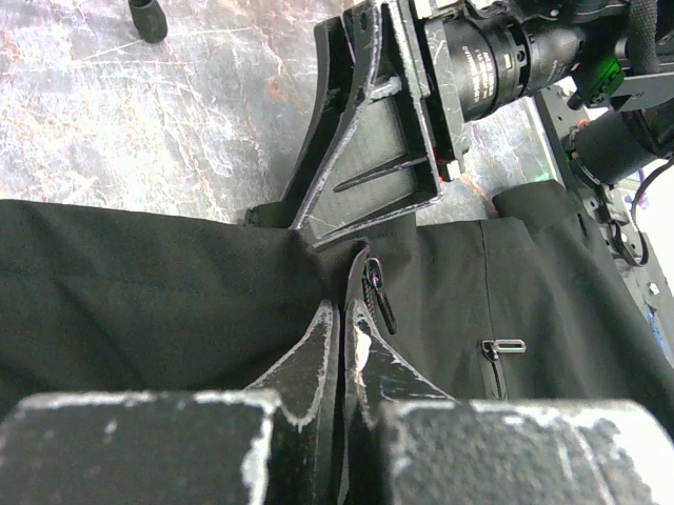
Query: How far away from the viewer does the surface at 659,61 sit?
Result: 25.3 cm.
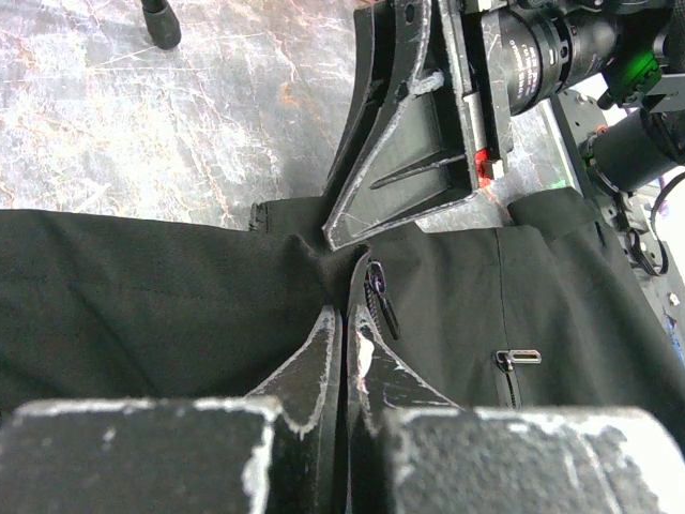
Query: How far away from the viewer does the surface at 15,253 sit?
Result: 19.4 cm.
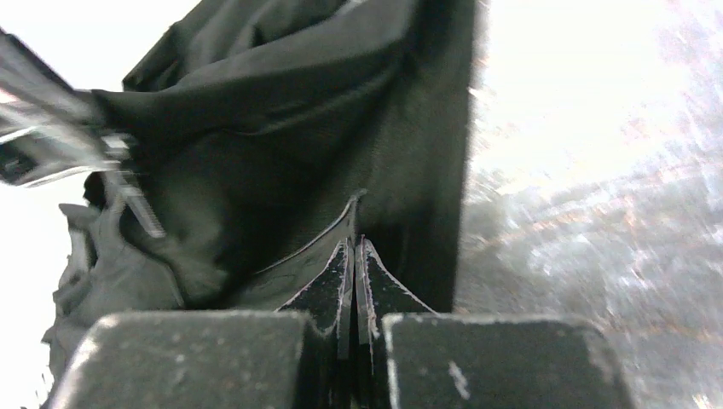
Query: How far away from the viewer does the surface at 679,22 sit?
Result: 14.1 cm.
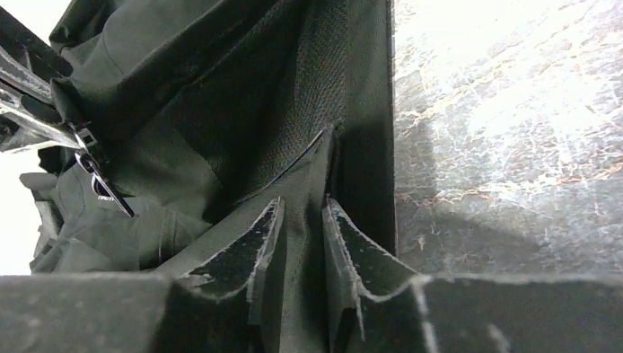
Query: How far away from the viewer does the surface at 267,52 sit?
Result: 19.9 cm.
